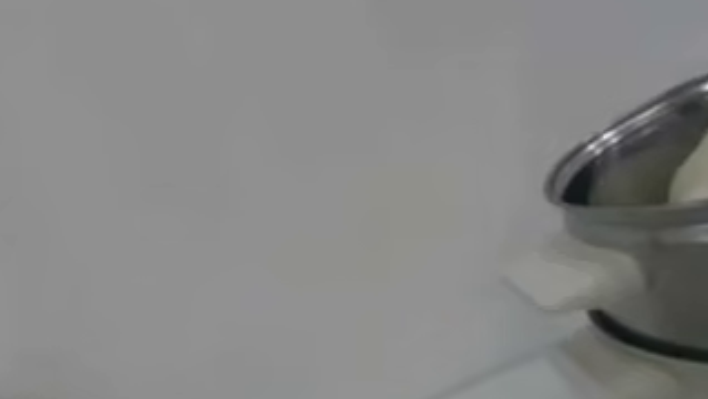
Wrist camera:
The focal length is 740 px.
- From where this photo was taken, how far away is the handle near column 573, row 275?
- 14.2 inches
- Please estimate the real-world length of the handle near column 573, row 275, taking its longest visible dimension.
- 2.9 inches
